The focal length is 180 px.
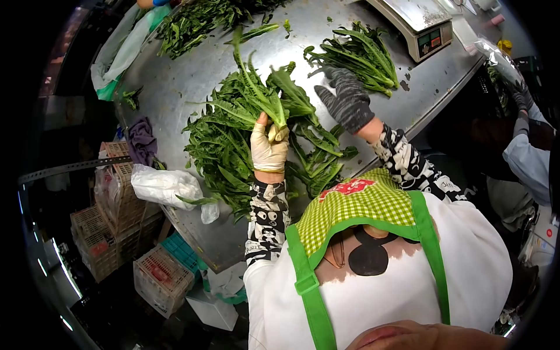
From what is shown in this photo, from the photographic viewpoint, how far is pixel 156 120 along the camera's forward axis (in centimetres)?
52.0

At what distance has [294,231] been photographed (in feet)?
0.992

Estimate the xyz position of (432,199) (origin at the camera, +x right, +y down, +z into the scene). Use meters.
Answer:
(0.210, 0.033, 0.200)

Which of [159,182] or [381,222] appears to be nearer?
[381,222]

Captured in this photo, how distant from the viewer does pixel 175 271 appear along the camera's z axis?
1030mm

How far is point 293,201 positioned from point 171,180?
1.268 ft

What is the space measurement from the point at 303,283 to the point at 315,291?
1.9cm

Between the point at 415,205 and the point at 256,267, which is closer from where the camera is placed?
the point at 415,205

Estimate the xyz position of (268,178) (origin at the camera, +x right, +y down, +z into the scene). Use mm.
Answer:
(-42, 2, 356)

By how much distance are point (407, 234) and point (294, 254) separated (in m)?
0.155

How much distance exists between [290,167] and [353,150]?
0.585ft

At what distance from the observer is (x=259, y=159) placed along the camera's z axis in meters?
0.343

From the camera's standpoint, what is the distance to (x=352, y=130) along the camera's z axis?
0.305 meters

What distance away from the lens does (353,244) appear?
0.218 metres

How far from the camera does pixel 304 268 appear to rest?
21.3 centimetres

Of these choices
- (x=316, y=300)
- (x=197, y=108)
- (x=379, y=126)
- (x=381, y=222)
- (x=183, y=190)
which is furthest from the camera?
(x=197, y=108)

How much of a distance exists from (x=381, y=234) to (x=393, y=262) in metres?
0.046

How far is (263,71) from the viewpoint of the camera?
453 millimetres

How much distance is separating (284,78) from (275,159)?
237mm

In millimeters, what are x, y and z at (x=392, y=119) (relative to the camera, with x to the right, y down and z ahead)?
(296, -168, 436)

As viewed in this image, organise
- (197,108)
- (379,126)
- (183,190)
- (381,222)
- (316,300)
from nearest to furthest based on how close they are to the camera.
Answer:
(316,300) < (381,222) < (379,126) < (183,190) < (197,108)

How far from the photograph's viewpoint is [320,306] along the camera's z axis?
0.533 feet
